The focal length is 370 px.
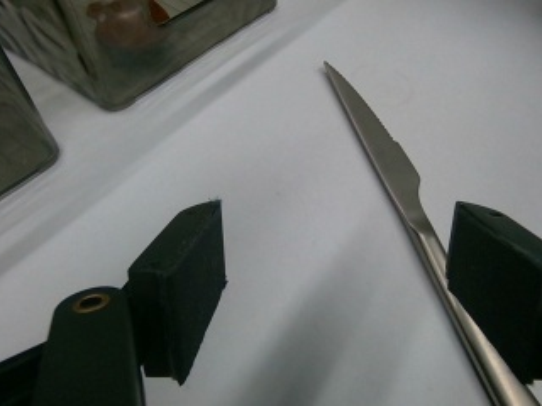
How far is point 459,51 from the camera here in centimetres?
25.2

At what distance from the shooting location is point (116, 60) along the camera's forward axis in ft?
0.59

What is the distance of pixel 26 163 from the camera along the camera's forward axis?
0.17m

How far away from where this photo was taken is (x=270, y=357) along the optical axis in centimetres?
13.7

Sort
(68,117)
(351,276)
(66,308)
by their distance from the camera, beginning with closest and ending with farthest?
(66,308) < (351,276) < (68,117)

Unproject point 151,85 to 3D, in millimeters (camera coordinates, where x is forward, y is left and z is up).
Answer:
(208, 65, 65)

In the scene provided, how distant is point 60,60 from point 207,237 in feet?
0.51

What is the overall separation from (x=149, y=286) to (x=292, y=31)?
0.23 metres

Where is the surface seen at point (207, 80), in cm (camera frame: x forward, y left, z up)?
(21.8, 3.6, 7.2)

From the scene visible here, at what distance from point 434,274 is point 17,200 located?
183 mm

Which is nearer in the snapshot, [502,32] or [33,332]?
[33,332]

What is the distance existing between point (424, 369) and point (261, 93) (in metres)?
0.16

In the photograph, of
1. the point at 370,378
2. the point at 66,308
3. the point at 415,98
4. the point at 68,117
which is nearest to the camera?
the point at 66,308

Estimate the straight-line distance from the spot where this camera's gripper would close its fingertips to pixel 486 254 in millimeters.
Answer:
45

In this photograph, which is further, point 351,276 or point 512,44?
point 512,44

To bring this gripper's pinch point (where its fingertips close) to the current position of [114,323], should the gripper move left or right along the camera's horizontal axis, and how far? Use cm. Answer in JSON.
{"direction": "left", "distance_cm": 4.5}

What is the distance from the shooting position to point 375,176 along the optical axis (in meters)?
0.18

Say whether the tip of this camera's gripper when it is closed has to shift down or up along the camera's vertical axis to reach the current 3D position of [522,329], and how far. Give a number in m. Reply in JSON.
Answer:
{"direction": "down", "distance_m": 0.017}

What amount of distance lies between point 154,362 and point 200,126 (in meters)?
0.15

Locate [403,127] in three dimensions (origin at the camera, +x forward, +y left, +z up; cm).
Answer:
(20.6, -7.7, 4.4)

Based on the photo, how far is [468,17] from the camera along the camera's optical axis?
278 millimetres

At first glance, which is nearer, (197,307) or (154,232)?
(197,307)

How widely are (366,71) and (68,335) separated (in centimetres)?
22.3

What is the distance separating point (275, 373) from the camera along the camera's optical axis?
0.13 metres

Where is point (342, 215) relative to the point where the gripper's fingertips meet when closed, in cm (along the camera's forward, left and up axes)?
(6.0, -1.4, 0.2)

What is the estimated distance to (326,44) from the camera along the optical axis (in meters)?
0.24

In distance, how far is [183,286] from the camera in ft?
0.24
